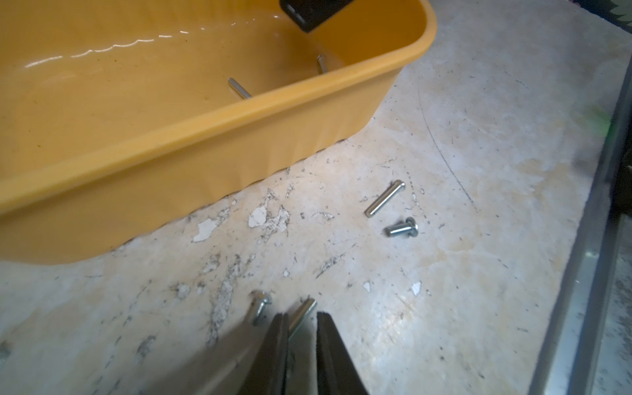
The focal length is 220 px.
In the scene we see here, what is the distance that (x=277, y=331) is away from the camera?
80mm

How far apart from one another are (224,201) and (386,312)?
0.345ft

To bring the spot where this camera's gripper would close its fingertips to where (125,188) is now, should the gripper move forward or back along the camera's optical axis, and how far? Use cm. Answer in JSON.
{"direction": "back", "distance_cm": 2.3}

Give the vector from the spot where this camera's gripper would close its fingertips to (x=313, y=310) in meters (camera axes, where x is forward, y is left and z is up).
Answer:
(0.015, -0.004, -0.002)

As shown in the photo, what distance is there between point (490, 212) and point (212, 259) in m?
0.181

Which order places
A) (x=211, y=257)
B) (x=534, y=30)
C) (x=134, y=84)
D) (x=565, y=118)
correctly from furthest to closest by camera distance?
1. (x=534, y=30)
2. (x=565, y=118)
3. (x=134, y=84)
4. (x=211, y=257)

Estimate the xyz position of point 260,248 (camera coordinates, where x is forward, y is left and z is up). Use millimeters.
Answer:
(119, 25, -26)

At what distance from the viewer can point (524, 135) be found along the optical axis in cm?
19.2

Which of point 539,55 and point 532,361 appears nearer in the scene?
point 532,361

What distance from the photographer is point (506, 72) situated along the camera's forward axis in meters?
0.231

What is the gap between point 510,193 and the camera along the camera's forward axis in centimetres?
16.2

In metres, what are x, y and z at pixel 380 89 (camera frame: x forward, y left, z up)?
(0.116, -0.039, 0.053)

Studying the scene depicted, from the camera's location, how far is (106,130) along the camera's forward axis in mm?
132

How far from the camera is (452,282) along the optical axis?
0.127m

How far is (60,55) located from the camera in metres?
0.143

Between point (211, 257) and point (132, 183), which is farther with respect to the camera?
point (211, 257)

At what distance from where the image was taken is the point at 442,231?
0.140 metres

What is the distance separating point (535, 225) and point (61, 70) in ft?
1.091

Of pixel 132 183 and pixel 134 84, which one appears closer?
pixel 132 183

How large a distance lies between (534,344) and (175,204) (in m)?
0.197

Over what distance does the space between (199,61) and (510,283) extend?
9.89 inches

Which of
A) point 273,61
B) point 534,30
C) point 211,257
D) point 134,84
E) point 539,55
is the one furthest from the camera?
point 534,30

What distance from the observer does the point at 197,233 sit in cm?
11.8

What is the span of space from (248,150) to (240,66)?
0.110 metres

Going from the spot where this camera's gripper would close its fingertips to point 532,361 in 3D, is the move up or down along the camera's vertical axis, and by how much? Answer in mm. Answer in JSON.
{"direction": "down", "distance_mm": 30}

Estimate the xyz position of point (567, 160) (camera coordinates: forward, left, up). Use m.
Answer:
(0.185, -0.220, 0.030)

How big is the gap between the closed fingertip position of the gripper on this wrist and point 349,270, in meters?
0.038
